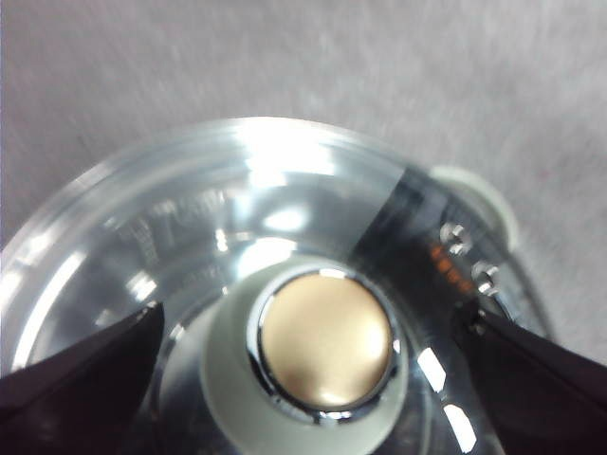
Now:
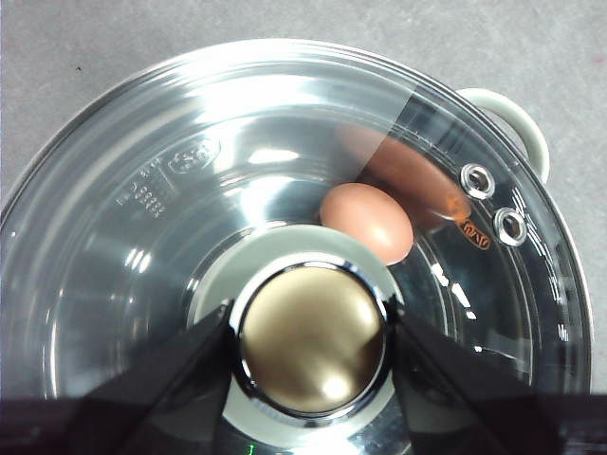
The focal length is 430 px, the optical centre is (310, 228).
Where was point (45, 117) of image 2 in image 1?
[37, 178]
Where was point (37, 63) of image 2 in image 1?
[39, 131]
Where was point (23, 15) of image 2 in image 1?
[33, 89]
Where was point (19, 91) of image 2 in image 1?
[16, 153]
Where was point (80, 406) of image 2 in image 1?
on the gripper
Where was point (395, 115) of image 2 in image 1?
[382, 181]
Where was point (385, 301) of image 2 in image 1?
moved
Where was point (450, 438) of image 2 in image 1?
on the gripper
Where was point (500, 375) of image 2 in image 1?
on the gripper
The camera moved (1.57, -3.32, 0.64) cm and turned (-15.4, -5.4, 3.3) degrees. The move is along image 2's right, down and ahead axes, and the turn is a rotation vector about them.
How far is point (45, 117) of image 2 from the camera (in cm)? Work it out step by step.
Same point in image 1: (37, 178)
Lens distortion: small
With the camera's turn undone = (37, 178) rotated by (15.4, 5.4, -3.3) degrees = (70, 76)
Shift in y = 76 − 117 = -41 px
Pixels from centre = 76 − 228 = -152 px
Depth = (focal length × move down − pixels from centre × move ahead) / shift = (430 × (-3.32) − (-152) × 0.64) / (-41) = (-1427.6 − (-97.28)) / (-41) = -1330.32 / (-41) = 32.4 cm
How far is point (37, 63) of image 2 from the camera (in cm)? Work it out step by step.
Same point in image 1: (39, 131)
Lens distortion: small
With the camera's turn undone = (39, 131) rotated by (15.4, 5.4, -3.3) degrees = (62, 24)
Shift in y = 24 − 63 = -39 px
Pixels from centre = 24 − 228 = -204 px
Depth = (focal length × move down − pixels from centre × move ahead) / shift = (430 × (-3.32) − (-204) × 0.64) / (-39) = (-1427.6 − (-130.56)) / (-39) = -1297.04 / (-39) = 33.3 cm
